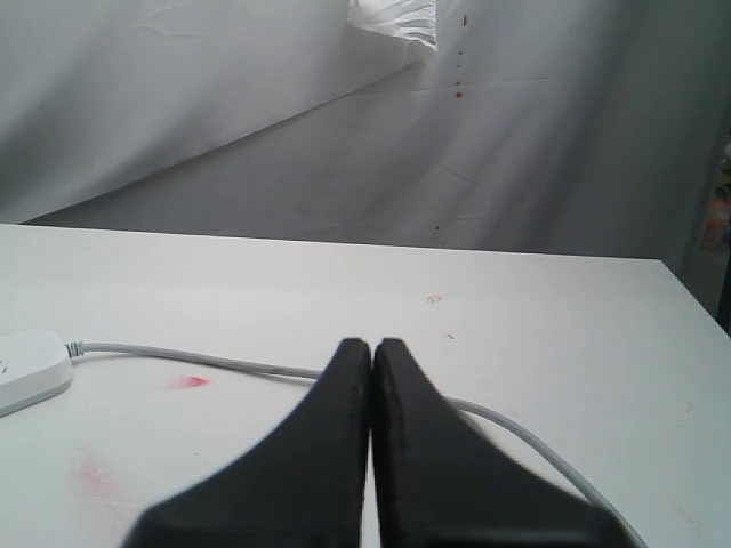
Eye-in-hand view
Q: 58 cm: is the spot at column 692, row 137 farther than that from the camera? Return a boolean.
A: True
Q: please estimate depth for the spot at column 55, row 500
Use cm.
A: 34.5 cm, roughly.
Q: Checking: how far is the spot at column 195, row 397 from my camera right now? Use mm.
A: Roughly 431 mm from the viewpoint.
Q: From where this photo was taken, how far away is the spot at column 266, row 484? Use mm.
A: Close to 62 mm.
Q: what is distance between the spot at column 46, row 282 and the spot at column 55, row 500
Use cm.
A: The distance is about 29.6 cm.
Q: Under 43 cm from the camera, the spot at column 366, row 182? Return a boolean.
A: False
